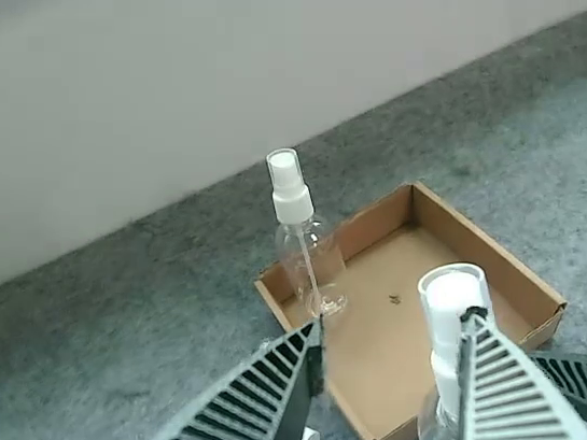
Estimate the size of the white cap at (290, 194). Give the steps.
Physical size ≈ 4.5 cm
Opposite edges: (279, 150), (298, 224)
Apparent size = √((298 - 279)² + (224 - 150)²) = 76 px
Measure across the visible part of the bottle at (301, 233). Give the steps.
Physical size ≈ 3.6 cm
Opposite edges: (276, 244), (325, 224)
Apparent size = √((325 - 276)² + (244 - 224)²) = 53 px
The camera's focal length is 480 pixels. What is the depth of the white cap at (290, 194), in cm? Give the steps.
Depth = focal length × physical size / apparent size = 480 × 4.5 / 76 = 28.4 cm
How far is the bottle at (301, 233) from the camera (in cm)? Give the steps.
Depth = focal length × physical size / apparent size = 480 × 3.6 / 53 = 32.6 cm
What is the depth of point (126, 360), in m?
0.390
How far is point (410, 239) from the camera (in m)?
0.410
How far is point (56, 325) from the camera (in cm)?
42.6
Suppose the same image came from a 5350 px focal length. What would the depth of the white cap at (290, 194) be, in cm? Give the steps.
Depth = focal length × physical size / apparent size = 5350 × 4.5 / 76 = 316.8 cm
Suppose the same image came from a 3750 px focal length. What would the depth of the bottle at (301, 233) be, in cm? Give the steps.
Depth = focal length × physical size / apparent size = 3750 × 3.6 / 53 = 254.7 cm
